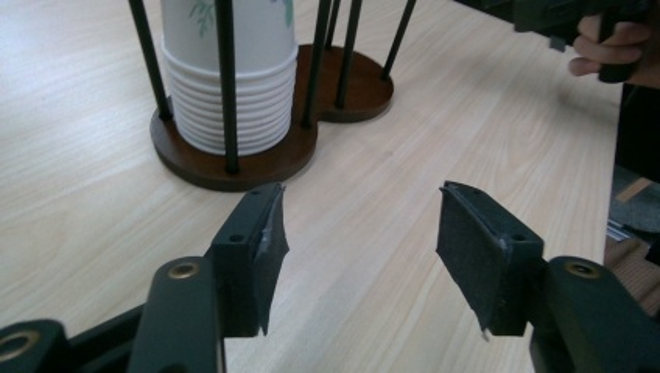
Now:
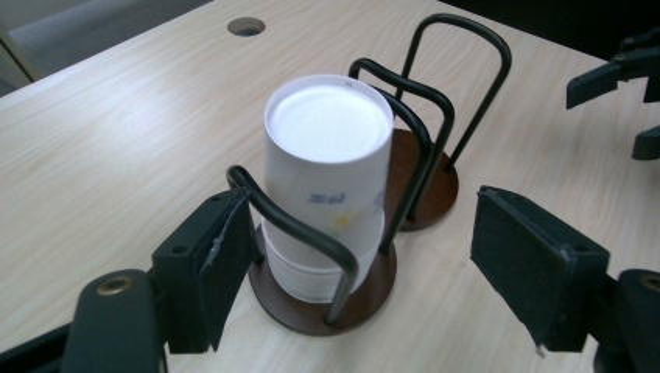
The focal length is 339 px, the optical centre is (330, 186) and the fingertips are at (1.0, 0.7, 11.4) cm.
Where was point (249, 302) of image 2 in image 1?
[147, 157]
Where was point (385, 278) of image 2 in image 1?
[301, 145]
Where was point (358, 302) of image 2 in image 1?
[267, 158]
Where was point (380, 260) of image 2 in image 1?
[299, 131]
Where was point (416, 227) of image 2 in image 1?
[344, 116]
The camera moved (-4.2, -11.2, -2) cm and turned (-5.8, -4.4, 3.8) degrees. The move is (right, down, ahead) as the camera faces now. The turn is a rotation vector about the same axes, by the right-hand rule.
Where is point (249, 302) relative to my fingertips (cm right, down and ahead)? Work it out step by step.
Match in image 1: (147, 157)
Lens distortion: small
Corrected for the turn = (147, 157) rotated by (5.8, 4.4, -3.8) degrees = (175, 135)
Disparity in y = 135 - 302 = -167 px
Pixels from centre = 135 - 186 = -51 px
Depth = (focal length * move down - pixels from centre * move ahead) / disparity = (339 * (-11.2) - (-51) * (-2)) / (-167) = (-3796.8 - 102) / (-167) = -3898.8 / (-167) = 23.3 cm
Right of the camera = (x - centre x) * depth / focal length = (249 - 330) * 23.3 / 339 = -5.6 cm
Down from the camera = (y - centre y) * depth / focal length = (302 - 186) * 23.3 / 339 = 8.0 cm
From the fingertips = (right, down, depth) - fingertips = (-5.6, 8.0, 23.3) - (1.0, 0.7, 11.4) = (-6.6, 7.3, 11.9) cm
Between the fingers? no
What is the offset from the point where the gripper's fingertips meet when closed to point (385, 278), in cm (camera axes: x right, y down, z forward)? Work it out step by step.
Match in image 1: (301, 145)
Lens distortion: small
Corrected for the turn = (301, 145) rotated by (5.8, 4.4, -3.8) degrees = (323, 111)
Disparity in y = 111 - 278 = -167 px
Pixels from centre = 111 - 186 = -75 px
Depth = (focal length * move down - pixels from centre * move ahead) / disparity = (339 * (-11.2) - (-75) * (-2)) / (-167) = (-3796.8 - 150) / (-167) = -3946.8 / (-167) = 23.6 cm
Right of the camera = (x - centre x) * depth / focal length = (385 - 330) * 23.6 / 339 = 3.8 cm
Down from the camera = (y - centre y) * depth / focal length = (278 - 186) * 23.6 / 339 = 6.4 cm
From the fingertips = (right, down, depth) - fingertips = (3.8, 6.4, 23.6) - (1.0, 0.7, 11.4) = (2.8, 5.7, 12.2) cm
Between the fingers? no
